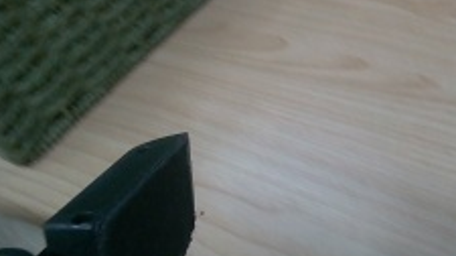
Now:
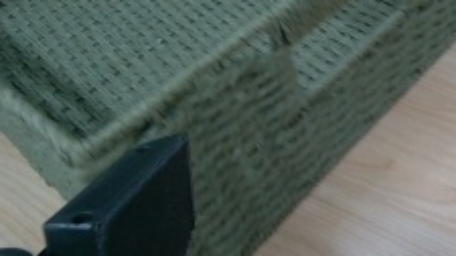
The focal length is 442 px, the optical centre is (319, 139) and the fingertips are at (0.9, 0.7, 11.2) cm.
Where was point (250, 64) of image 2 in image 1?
out of view
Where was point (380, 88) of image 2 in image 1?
out of view
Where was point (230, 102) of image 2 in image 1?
out of view
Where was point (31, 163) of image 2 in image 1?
out of view
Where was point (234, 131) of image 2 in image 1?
out of view
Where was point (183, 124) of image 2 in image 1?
out of view
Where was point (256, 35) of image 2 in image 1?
out of view
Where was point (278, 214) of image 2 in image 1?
[107, 74]
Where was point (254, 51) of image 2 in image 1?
out of view
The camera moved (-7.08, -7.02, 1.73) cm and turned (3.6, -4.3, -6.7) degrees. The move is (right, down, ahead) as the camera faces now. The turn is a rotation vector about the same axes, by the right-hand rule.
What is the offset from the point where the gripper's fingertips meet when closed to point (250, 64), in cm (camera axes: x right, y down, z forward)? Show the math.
Same point in image 1: out of view, so can't triangulate
Estimated depth ≈ 16.1 cm
Right of the camera = (x − centre x) × depth ÷ focal length = (250 − 319) × 16.1 ÷ 442 = -2.5 cm
Down from the camera = (y − centre y) × depth ÷ focal length = (64 − 139) × 16.1 ÷ 442 = -2.7 cm
Offset = (right, down, depth) − fingertips = (-2.5, -2.7, 16.1) − (0.9, 0.7, 11.2) = (-3.4, -3.4, 4.9) cm
If I closed now, would that point be between the fingertips? no
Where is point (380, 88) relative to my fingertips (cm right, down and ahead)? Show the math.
Same point in image 1: out of view, so can't triangulate
Estimated depth ≈ 25.4 cm
Right of the camera = (x − centre x) × depth ÷ focal length = (380 − 319) × 25.4 ÷ 442 = 3.5 cm
Down from the camera = (y − centre y) × depth ÷ focal length = (88 − 139) × 25.4 ÷ 442 = -2.9 cm
Offset = (right, down, depth) − fingertips = (3.5, -2.9, 25.4) − (0.9, 0.7, 11.2) = (2.6, -3.6, 14.2) cm
If I closed now, would that point be between the fingertips? no
